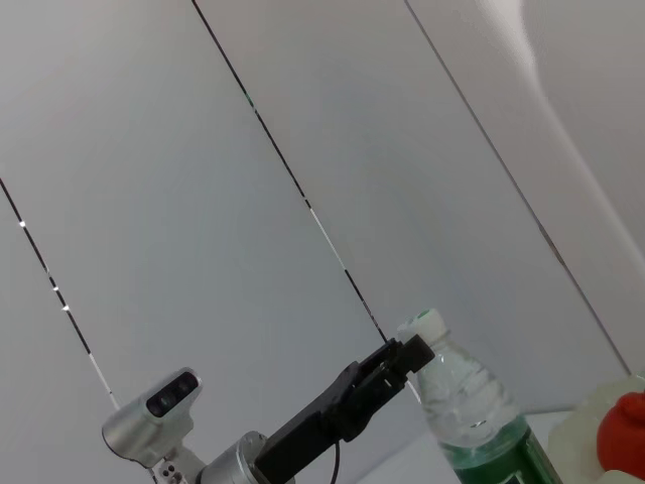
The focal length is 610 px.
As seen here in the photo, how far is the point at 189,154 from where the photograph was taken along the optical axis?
97.9cm

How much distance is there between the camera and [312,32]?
2.808 feet

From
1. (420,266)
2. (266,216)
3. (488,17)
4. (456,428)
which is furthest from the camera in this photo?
(266,216)

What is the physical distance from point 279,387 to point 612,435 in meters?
0.543

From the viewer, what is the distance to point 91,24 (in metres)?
0.965

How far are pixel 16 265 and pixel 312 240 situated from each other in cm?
43.8

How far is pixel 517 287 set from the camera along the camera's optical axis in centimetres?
73.0

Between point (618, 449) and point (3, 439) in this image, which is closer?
point (618, 449)

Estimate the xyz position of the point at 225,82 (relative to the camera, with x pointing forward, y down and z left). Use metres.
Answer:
(1.028, -0.271, 0.175)

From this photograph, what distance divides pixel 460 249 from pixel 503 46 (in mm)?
267

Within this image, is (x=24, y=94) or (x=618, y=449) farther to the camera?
(x=24, y=94)

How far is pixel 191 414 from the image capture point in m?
0.876

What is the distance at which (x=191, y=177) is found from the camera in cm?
97.1

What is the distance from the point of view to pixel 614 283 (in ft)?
2.037

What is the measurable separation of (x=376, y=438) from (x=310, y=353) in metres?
0.166

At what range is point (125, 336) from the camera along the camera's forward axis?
874 mm

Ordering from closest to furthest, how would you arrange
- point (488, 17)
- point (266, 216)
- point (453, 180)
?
point (488, 17), point (453, 180), point (266, 216)

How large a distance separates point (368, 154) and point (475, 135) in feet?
0.672

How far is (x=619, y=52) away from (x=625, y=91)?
0.108ft

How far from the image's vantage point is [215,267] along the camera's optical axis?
947 mm

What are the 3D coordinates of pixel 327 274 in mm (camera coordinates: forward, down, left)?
(1010, 52, 4)

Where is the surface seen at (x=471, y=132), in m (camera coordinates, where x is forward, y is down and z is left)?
(0.693, -0.126, -0.160)

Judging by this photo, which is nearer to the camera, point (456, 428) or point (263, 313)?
point (456, 428)
